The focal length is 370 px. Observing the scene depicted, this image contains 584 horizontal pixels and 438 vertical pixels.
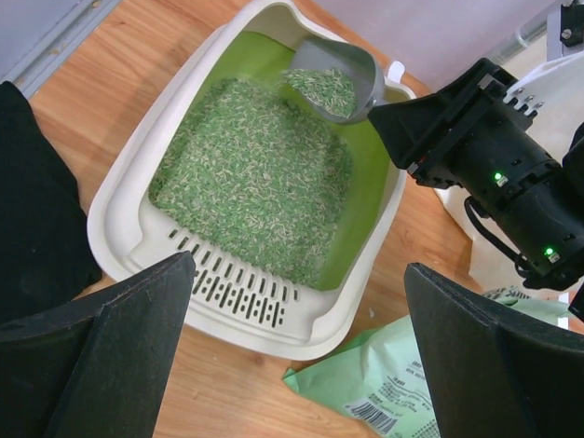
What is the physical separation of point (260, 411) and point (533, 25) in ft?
1.639

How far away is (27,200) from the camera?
321 mm

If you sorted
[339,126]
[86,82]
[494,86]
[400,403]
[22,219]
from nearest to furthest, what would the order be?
[494,86] → [22,219] → [400,403] → [86,82] → [339,126]

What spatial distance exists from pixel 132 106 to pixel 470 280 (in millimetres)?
572

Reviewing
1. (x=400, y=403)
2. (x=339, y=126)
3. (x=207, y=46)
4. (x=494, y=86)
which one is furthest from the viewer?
(x=339, y=126)

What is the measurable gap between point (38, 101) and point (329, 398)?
45.4cm

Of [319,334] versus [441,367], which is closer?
[441,367]

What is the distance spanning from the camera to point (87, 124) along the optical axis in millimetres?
414

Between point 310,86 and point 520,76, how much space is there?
0.330 m

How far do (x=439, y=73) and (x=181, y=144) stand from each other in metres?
0.521

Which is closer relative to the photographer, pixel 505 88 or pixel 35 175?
pixel 505 88

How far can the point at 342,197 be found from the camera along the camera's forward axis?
525 mm

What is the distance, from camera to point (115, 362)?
0.294ft

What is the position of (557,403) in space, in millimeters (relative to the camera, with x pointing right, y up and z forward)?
(45, -31, 60)

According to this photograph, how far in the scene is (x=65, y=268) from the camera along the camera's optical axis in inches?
12.95

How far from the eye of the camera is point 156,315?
114mm

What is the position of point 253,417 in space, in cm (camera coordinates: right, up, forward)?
(-4.2, -21.5, 39.3)

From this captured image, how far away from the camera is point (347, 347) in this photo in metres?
0.396

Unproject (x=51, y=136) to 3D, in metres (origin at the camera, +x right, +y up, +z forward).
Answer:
(-0.259, 0.089, 0.394)

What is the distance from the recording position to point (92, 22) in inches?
18.14

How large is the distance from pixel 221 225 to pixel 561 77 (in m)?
0.325

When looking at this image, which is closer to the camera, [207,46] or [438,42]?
[207,46]

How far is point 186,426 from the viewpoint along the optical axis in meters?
0.364
